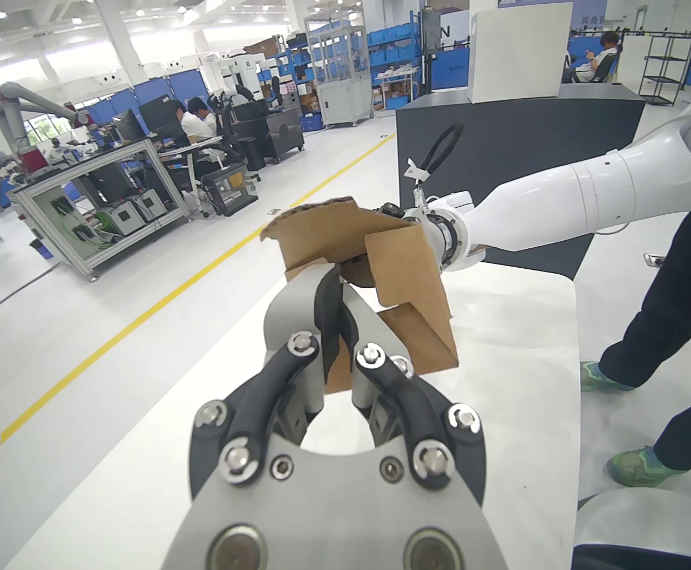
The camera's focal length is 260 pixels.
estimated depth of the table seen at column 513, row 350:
40 cm
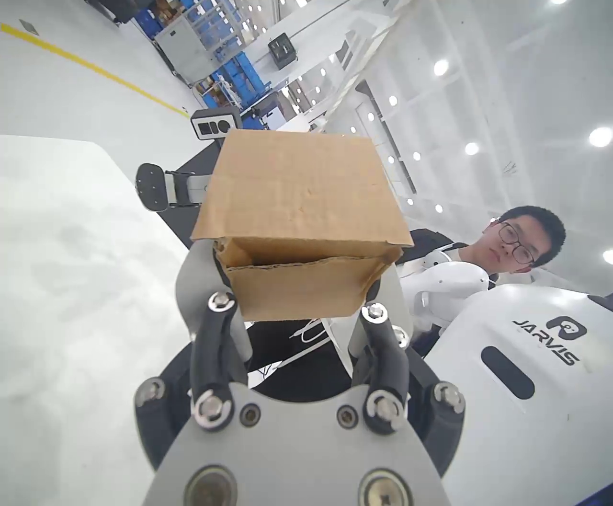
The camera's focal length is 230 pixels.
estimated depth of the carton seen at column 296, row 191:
10 cm
